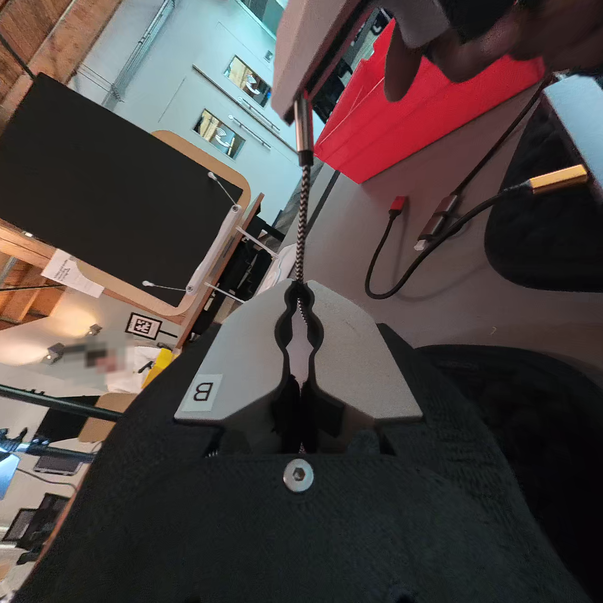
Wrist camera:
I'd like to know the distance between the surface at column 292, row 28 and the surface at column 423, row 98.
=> It comes to 27.1 centimeters.
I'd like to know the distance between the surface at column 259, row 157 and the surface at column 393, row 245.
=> It comes to 517.9 centimeters.
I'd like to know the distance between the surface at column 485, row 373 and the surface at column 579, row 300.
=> It comes to 6.2 centimeters.
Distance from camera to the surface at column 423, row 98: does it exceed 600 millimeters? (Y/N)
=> N
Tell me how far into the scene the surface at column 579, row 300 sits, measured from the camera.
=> 13.3 centimeters.
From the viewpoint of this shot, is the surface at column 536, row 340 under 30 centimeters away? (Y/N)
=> Y
